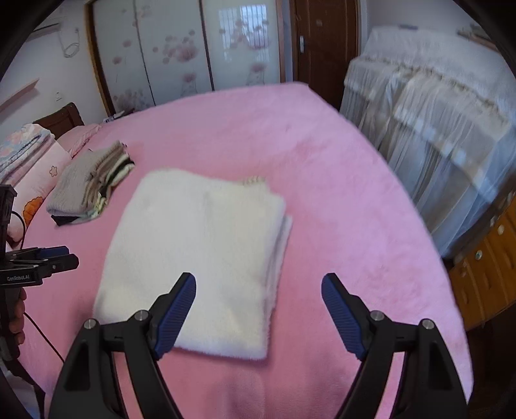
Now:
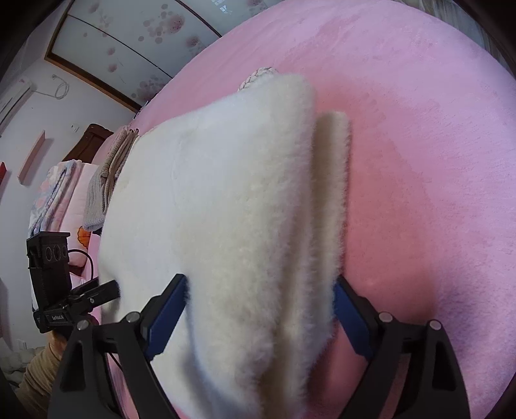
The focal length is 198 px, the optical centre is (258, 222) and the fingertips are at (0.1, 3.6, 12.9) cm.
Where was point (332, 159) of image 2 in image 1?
[280, 243]
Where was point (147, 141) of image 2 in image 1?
[167, 179]
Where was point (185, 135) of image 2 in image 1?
[206, 196]
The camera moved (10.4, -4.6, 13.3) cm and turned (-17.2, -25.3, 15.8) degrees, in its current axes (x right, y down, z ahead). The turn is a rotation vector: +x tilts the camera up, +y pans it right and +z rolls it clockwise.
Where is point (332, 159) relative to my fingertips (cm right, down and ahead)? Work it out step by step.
In image 1: (280, 243)
Lens distortion: too large to triangulate
Depth ~ 11.4 cm
Right of the camera ~ 4.7 cm
Down from the camera ~ -4.0 cm
From the fingertips = (right, down, depth) - fingertips = (4.7, -4.0, 11.4) - (0.1, 3.6, 12.9) = (4.6, -7.6, -1.5) cm
Is that point where the fingertips would close? no
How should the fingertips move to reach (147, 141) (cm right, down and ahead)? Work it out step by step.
In image 1: (167, 179)
Lens distortion: too large to triangulate
Depth ~ 22.7 cm
Right of the camera ~ -15.5 cm
Down from the camera ~ -11.3 cm
From the fingertips = (right, down, depth) - fingertips = (-15.5, -11.3, 22.7) - (0.1, 3.6, 12.9) = (-15.6, -14.9, 9.8) cm
Is that point where the fingertips would close? no
